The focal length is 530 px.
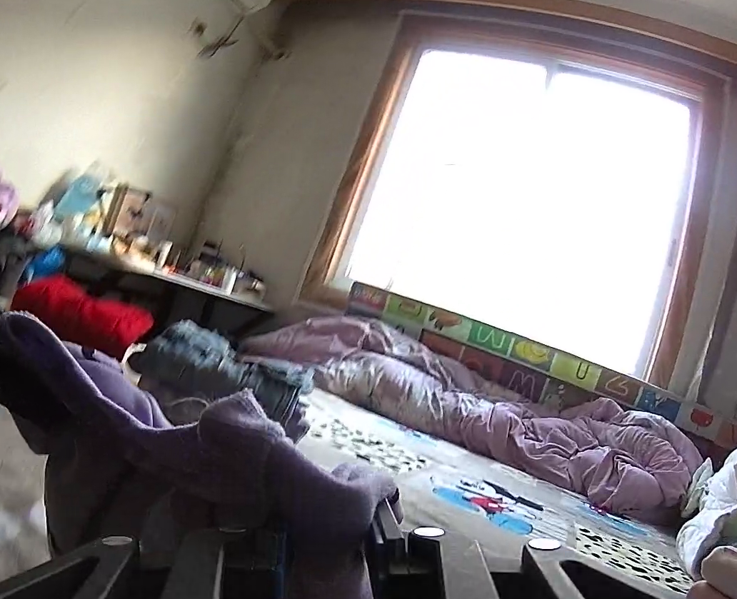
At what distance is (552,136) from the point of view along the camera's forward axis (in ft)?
7.10

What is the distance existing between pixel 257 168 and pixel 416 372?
4.650 feet

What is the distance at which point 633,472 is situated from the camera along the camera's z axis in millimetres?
1327

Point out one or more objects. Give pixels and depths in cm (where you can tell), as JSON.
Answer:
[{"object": "lilac garment", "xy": [223, 443]}, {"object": "cluttered desk", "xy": [192, 286], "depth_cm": 189.6}]

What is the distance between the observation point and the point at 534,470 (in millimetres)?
1450

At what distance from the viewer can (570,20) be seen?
209.5 centimetres

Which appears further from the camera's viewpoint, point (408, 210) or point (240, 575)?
point (408, 210)

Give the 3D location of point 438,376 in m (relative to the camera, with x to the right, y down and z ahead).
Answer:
(0.244, 0.265, 1.839)

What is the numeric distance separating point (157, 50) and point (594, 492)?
2448 mm

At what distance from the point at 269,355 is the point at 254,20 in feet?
6.18

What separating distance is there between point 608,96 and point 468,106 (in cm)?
65.5

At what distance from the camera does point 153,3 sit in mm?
2008

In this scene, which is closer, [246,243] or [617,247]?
[617,247]

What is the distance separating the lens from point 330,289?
2.31m

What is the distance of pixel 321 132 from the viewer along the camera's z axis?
8.287ft

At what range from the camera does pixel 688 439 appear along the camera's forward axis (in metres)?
1.46

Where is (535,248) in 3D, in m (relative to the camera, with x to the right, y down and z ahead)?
(0.676, -0.222, 2.089)

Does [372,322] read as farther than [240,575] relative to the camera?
Yes
